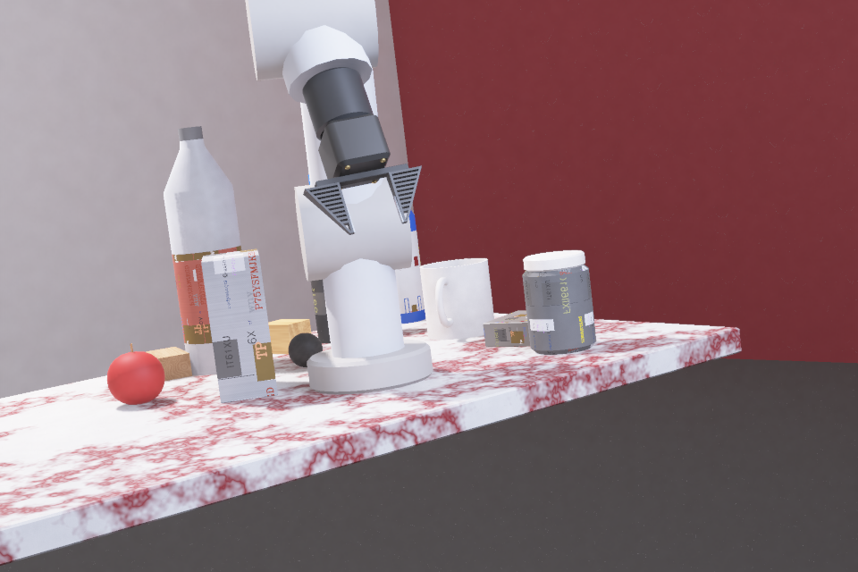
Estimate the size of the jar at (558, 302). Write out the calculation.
Real span ~ 11.6 cm
Edge pixels: (553, 252), (564, 353)
Span in pixels = sqrt((564 - 553)**2 + (353 - 252)**2) = 102 px
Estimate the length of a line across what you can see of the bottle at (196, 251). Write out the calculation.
Real span ~ 8.7 cm
Edge pixels: (172, 255), (241, 245)
Span in pixels = sqrt((241 - 172)**2 + (255 - 245)**2) = 70 px
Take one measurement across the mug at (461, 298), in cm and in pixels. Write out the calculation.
Real span ~ 8.8 cm
Edge pixels: (424, 303), (491, 295)
Span in pixels = sqrt((491 - 424)**2 + (303 - 295)**2) = 67 px
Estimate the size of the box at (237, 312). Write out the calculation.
Real span ~ 16.5 cm
Edge pixels: (229, 252), (249, 399)
Span in pixels = sqrt((249 - 229)**2 + (399 - 252)**2) = 148 px
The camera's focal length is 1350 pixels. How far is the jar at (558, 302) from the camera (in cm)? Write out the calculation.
Depth = focal length * real span / span in pixels = 1350 * 11.6 / 102 = 153.5 cm
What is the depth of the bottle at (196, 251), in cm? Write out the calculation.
Depth = focal length * real span / span in pixels = 1350 * 8.7 / 70 = 167.8 cm
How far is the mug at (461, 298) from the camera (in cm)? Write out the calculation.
Depth = focal length * real span / span in pixels = 1350 * 8.8 / 67 = 177.3 cm
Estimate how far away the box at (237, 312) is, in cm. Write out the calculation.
Depth = focal length * real span / span in pixels = 1350 * 16.5 / 148 = 150.5 cm
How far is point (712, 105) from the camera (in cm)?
513.6
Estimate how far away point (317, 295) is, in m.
1.85
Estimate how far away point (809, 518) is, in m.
3.21
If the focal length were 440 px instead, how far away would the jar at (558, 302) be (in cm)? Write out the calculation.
Depth = focal length * real span / span in pixels = 440 * 11.6 / 102 = 50.0 cm
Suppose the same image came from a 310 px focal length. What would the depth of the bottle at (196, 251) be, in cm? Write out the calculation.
Depth = focal length * real span / span in pixels = 310 * 8.7 / 70 = 38.5 cm
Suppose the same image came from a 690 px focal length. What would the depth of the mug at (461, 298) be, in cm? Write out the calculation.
Depth = focal length * real span / span in pixels = 690 * 8.8 / 67 = 90.6 cm
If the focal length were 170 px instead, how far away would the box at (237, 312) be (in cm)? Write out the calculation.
Depth = focal length * real span / span in pixels = 170 * 16.5 / 148 = 19.0 cm
